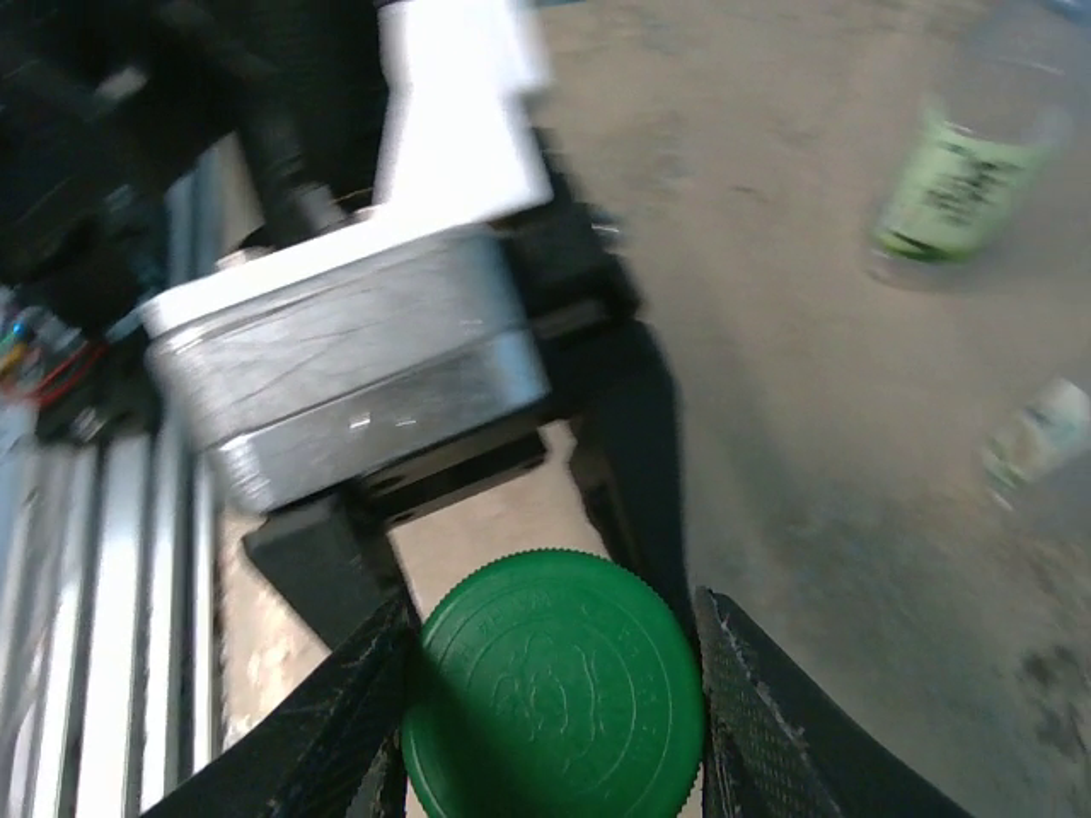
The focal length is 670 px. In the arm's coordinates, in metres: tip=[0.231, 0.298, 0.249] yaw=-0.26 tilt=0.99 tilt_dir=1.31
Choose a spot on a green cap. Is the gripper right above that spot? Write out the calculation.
Green cap: at (554, 691)
Spot straight below the gripper: (556, 632)
Gap right in the image ≈ 0.000 m
Gap up in the image ≈ -0.009 m
Image right, in the arm's axes = (cos(yaw), sin(yaw)) = (cos(-0.26), sin(-0.26)) = (0.966, -0.257)
Image up, in the arm's axes = (-sin(yaw), cos(yaw)) = (0.257, 0.966)
Move = gap right × image right + gap up × image up = 0.000 × (0.966, -0.257) + (-0.009) × (0.257, 0.966) = (-0.002, -0.009) m
Target = tip + move = (0.231, 0.298) + (-0.002, -0.009) = (0.229, 0.289) m
Distance to move = √((-0.002)² + (-0.009)²) = 0.009 m
Lined up (within 0.02 m)? 0.009 < 0.02, so yes
